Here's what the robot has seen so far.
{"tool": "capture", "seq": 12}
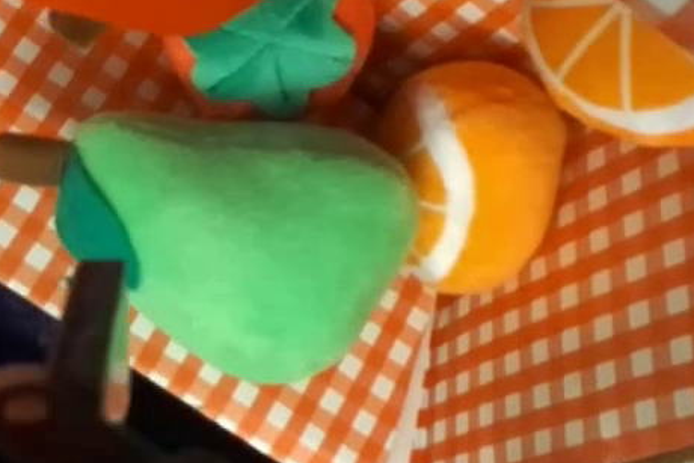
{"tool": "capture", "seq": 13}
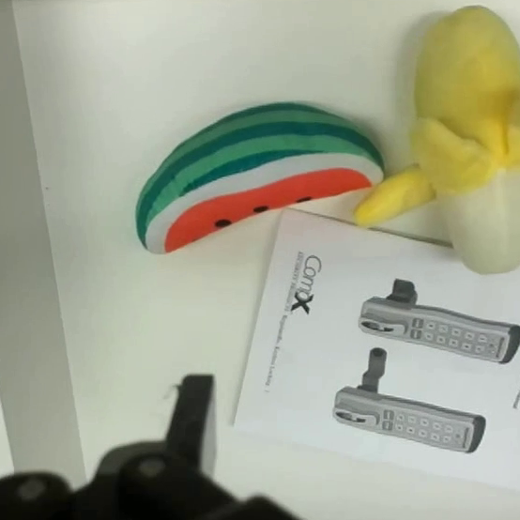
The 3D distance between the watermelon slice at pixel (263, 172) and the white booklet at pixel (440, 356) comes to one hundred sixty-seven millimetres.
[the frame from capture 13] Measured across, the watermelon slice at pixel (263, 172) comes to fifty-three millimetres.
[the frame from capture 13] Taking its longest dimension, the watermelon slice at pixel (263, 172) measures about one hundred twenty-one millimetres.
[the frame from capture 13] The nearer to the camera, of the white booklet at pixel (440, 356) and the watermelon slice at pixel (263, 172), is the watermelon slice.
